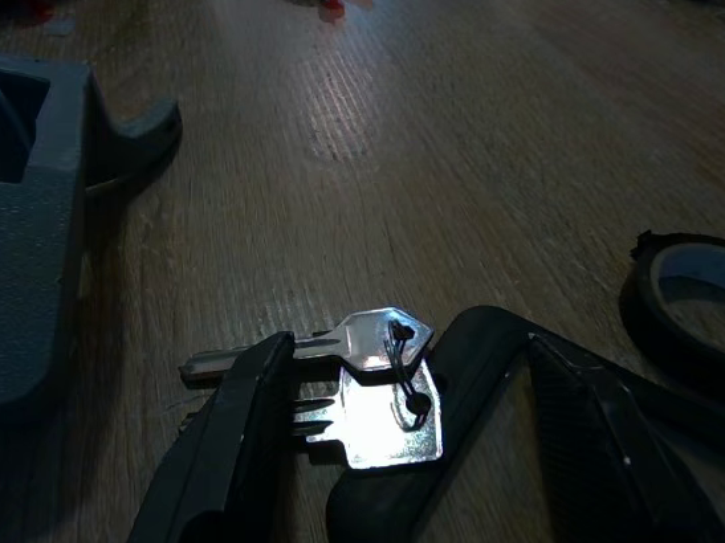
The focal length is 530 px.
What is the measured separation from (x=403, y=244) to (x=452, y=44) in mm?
117

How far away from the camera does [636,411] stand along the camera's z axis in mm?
77

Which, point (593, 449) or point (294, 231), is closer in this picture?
point (593, 449)

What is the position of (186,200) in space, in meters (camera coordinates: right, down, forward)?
(-0.049, -0.020, 0.149)

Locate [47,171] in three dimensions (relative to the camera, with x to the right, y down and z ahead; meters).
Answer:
(-0.064, -0.020, 0.109)

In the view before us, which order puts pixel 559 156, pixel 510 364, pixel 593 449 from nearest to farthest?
pixel 593 449
pixel 510 364
pixel 559 156

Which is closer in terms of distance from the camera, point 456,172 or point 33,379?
point 33,379

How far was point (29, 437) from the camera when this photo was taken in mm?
102

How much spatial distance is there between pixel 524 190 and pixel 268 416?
102 millimetres

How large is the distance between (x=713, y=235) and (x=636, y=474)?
0.102m

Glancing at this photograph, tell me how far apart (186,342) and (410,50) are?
0.490 ft

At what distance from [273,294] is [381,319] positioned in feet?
0.089

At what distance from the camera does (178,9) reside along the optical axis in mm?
235

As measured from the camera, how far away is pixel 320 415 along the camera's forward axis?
0.345ft

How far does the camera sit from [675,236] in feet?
0.420

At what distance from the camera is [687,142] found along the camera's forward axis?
0.171 meters

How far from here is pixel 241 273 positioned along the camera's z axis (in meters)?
0.131

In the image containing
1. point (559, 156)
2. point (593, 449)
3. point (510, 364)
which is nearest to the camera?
point (593, 449)

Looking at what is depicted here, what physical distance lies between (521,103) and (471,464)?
0.131 metres

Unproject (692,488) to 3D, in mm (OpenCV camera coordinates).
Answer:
(43, 28, 68)

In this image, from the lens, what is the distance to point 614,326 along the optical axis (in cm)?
12.3

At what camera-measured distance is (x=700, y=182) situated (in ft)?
0.515

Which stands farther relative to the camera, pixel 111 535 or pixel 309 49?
pixel 309 49
